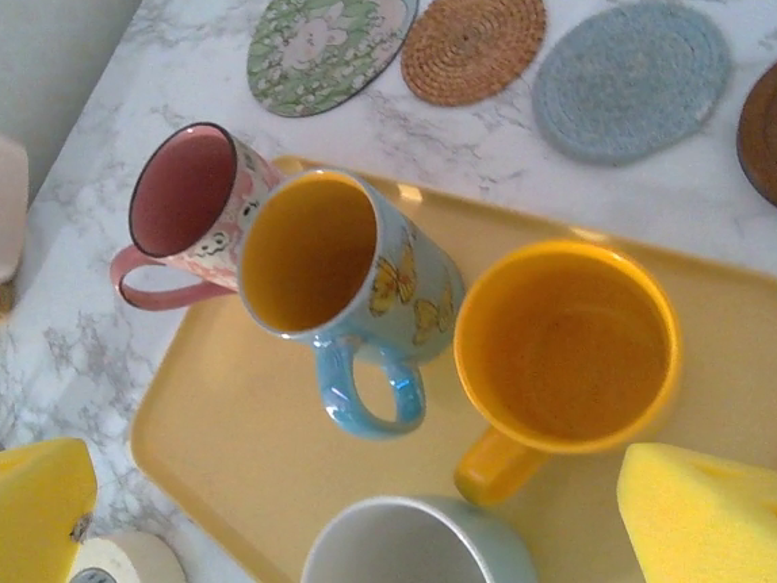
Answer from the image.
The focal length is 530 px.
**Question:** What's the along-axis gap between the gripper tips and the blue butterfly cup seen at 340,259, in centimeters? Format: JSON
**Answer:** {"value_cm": 23.7}

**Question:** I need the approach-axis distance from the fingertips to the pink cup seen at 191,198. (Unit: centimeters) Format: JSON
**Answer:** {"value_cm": 26.1}

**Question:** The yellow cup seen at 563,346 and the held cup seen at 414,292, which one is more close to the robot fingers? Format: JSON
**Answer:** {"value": "held cup"}

